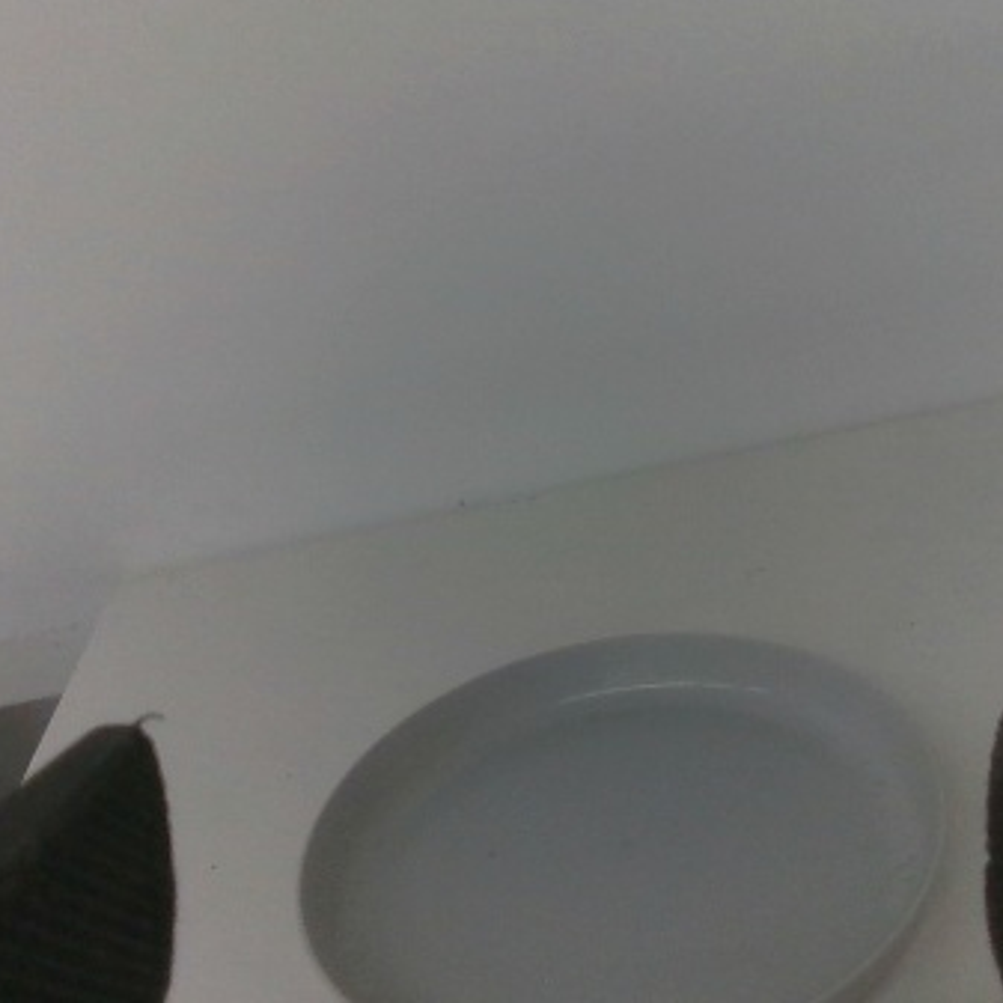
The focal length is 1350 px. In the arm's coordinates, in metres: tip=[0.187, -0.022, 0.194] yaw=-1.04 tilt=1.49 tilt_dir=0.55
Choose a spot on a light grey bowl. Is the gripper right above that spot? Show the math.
Light grey bowl: pixel (611, 828)
Going straight down, the gripper lands: below the image
Error right in the image ≈ -0.013 m
Error up in the image ≈ 0.233 m
Image right, in the arm's axes = (cos(yaw), sin(yaw)) = (cos(-1.04), sin(-1.04)) = (0.506, -0.862)
Image up, in the arm's axes = (-sin(yaw), cos(yaw)) = (0.862, 0.506)
Move = error right · image right + error up · image up = -0.013 · (0.506, -0.862) + 0.233 · (0.862, 0.506) = (0.194, 0.129) m
Goal = tip + move = (0.187, -0.022) + (0.194, 0.129) = (0.381, 0.107) m
Distance to move = √(0.194² + 0.129²) = 0.233 m
Lined up (within 0.02 m)? 0.233 ≥ 0.02, so no
